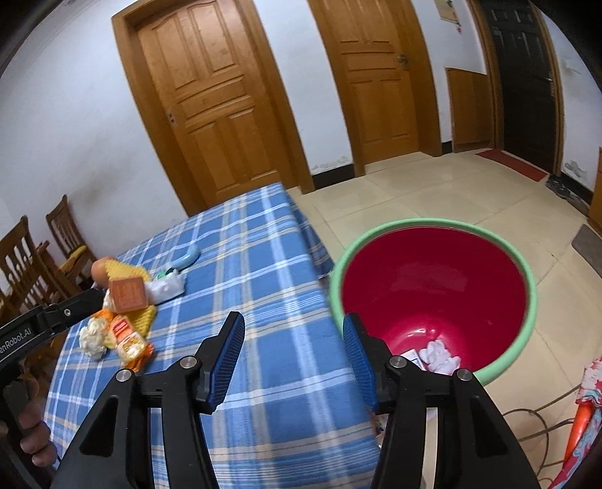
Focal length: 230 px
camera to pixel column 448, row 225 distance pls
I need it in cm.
27 cm
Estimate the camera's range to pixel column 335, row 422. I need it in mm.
131 mm
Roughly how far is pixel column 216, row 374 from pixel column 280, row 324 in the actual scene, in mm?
141 mm
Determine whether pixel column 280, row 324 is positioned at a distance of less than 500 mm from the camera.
yes
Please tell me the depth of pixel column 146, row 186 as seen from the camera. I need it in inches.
54 in
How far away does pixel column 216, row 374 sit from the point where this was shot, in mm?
72 mm
